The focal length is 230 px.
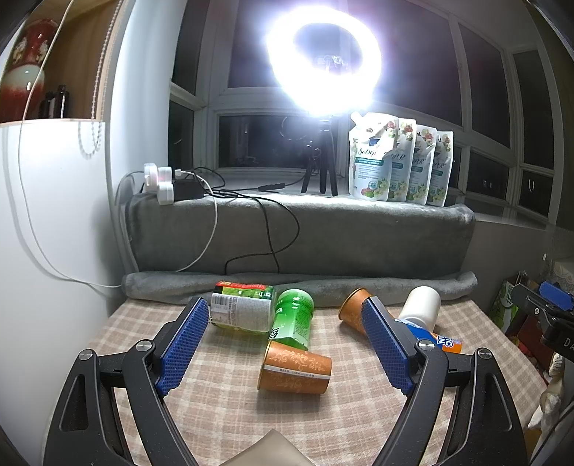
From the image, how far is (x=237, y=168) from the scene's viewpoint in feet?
3.709

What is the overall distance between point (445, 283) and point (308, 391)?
392 millimetres

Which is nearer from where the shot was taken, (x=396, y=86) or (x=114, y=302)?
(x=114, y=302)

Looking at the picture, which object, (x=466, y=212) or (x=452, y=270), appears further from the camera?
(x=452, y=270)

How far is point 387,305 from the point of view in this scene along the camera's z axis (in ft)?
1.376

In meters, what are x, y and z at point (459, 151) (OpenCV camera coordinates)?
(1.136, -0.546, 1.096)

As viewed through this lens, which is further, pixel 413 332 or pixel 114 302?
pixel 114 302

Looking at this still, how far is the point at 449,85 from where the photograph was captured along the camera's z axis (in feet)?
3.119

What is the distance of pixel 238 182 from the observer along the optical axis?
102.2cm

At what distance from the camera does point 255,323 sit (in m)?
0.311

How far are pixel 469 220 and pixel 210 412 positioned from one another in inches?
24.92

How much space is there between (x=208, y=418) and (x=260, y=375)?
9.2cm

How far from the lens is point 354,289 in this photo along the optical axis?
1.376 ft

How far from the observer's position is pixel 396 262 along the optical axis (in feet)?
1.474

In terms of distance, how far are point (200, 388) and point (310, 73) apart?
1.982ft

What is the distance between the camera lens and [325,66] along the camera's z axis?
417 millimetres

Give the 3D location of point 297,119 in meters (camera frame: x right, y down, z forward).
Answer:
(0.055, -0.581, 1.062)

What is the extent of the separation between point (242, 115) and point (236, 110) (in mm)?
47

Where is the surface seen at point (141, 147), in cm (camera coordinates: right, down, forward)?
(-39.1, -23.1, 48.5)

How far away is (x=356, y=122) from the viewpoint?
50.2 cm

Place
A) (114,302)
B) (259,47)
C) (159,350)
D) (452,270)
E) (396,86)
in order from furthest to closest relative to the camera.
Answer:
1. (396,86)
2. (259,47)
3. (452,270)
4. (114,302)
5. (159,350)

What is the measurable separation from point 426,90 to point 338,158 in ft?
2.518

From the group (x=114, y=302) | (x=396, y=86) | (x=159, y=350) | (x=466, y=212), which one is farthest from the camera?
(x=396, y=86)
